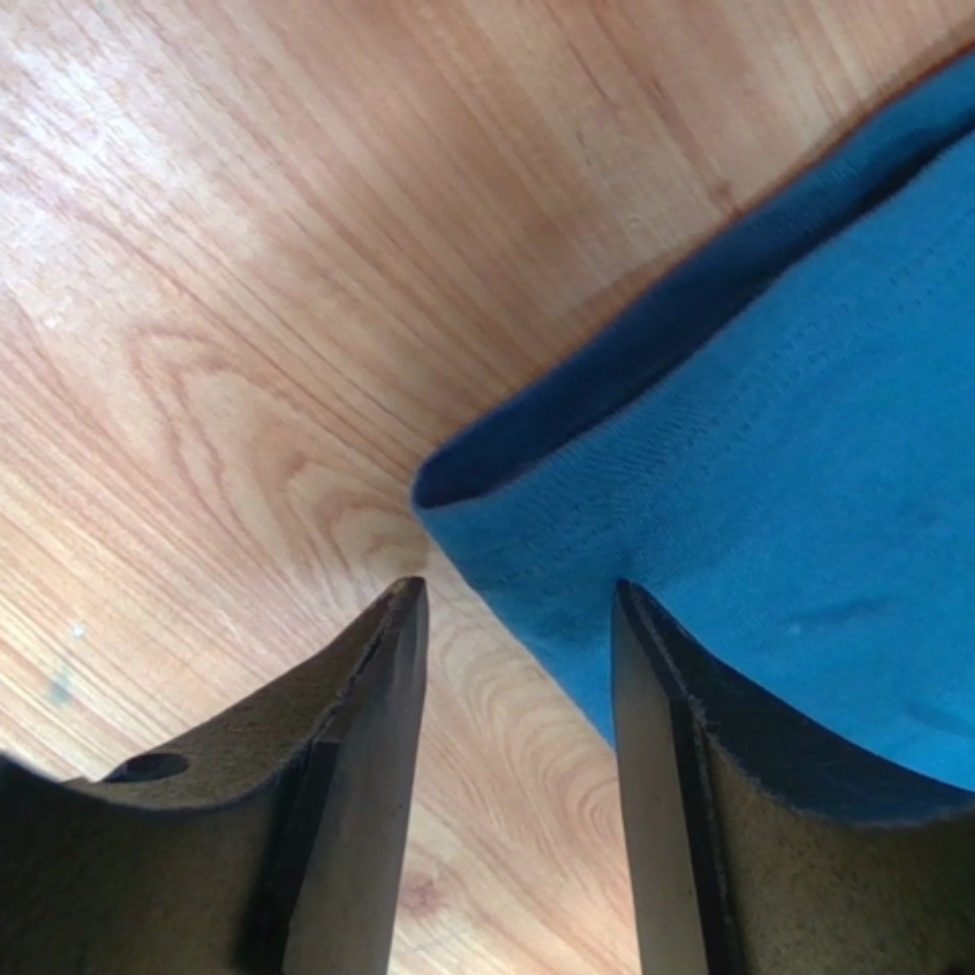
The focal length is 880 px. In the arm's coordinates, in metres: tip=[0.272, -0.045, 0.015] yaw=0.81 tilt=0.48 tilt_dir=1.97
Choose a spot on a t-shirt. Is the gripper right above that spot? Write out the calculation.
T-shirt: at (957, 441)
Where the gripper would land: (507, 575)
Error right in the image ~ 0.089 m
Error up in the image ~ 0.020 m
Image right, in the arm's axes = (cos(yaw), sin(yaw)) = (cos(0.81), sin(0.81)) = (0.689, 0.724)
Image up, in the arm's axes = (-sin(yaw), cos(yaw)) = (-0.724, 0.689)
Move = error right * image right + error up * image up = 0.089 * (0.689, 0.724) + 0.020 * (-0.724, 0.689) = (0.047, 0.078) m
Target = tip + move = (0.272, -0.045) + (0.047, 0.078) = (0.319, 0.033) m
Length of the move = sqrt(0.047**2 + 0.078**2) = 0.091 m
Lined up (within 0.02 m)? 0.091 >= 0.02, so no
